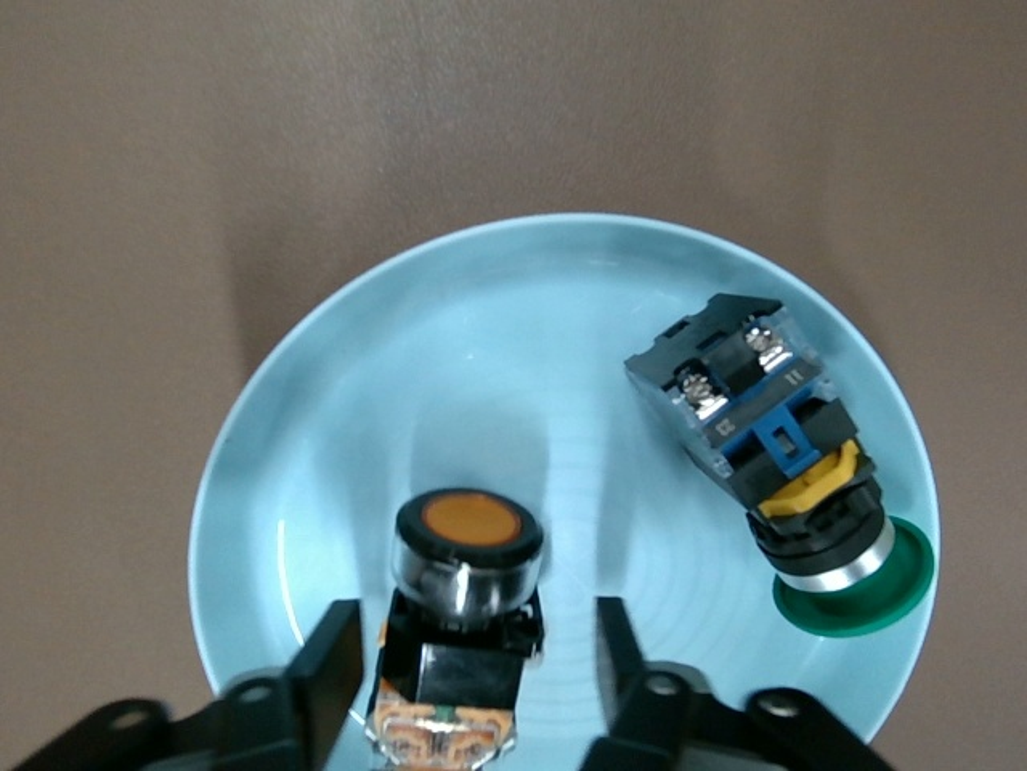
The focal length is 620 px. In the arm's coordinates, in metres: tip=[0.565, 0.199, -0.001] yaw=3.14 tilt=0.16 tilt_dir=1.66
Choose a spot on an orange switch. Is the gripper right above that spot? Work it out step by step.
Orange switch: pixel (458, 617)
Where the gripper would land: (479, 627)
Gap right in the image ≈ -0.003 m
Gap up in the image ≈ 0.015 m
Image right, in the arm's axes = (cos(yaw), sin(yaw)) = (cos(3.14), sin(3.14)) = (-1.000, 0.002)
Image up, in the arm's axes = (-sin(yaw), cos(yaw)) = (-0.002, -1.000)
Move = gap right × image right + gap up × image up = -0.003 × (-1.000, 0.002) + 0.015 × (-0.002, -1.000) = (0.003, -0.015) m
Target = tip + move = (0.565, 0.199) + (0.003, -0.015) = (0.568, 0.184) m
Length of the move = √(0.003² + (-0.015)²) = 0.015 m
Lined up (within 0.02 m)? 0.015 < 0.02, so yes
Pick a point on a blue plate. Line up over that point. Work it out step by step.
Blue plate: pixel (530, 387)
Where the gripper would land: (479, 627)
Gap right in the image ≈ 0.015 m
Gap up in the image ≈ 0.063 m
Image right, in the arm's axes = (cos(yaw), sin(yaw)) = (cos(3.14), sin(3.14)) = (-1.000, 0.002)
Image up, in the arm's axes = (-sin(yaw), cos(yaw)) = (-0.002, -1.000)
Move = gap right × image right + gap up × image up = 0.015 × (-1.000, 0.002) + 0.063 × (-0.002, -1.000) = (-0.015, -0.063) m
Target = tip + move = (0.565, 0.199) + (-0.015, -0.063) = (0.550, 0.136) m
Length of the move = √((-0.015)² + (-0.063)²) = 0.065 m
Lined up before the move (within 0.02 m)? 0.065 ≥ 0.02, so no
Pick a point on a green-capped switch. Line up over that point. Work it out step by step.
Green-capped switch: pixel (779, 458)
Where the gripper would land: (479, 627)
Gap right in the image ≈ 0.065 m
Gap up in the image ≈ 0.055 m
Image right, in the arm's axes = (cos(yaw), sin(yaw)) = (cos(3.14), sin(3.14)) = (-1.000, 0.002)
Image up, in the arm's axes = (-sin(yaw), cos(yaw)) = (-0.002, -1.000)
Move = gap right × image right + gap up × image up = 0.065 × (-1.000, 0.002) + 0.055 × (-0.002, -1.000) = (-0.065, -0.055) m
Target = tip + move = (0.565, 0.199) + (-0.065, -0.055) = (0.500, 0.144) m
Length of the move = √((-0.065)² + (-0.055)²) = 0.085 m
Lined up before the move (within 0.02 m)? 0.085 ≥ 0.02, so no
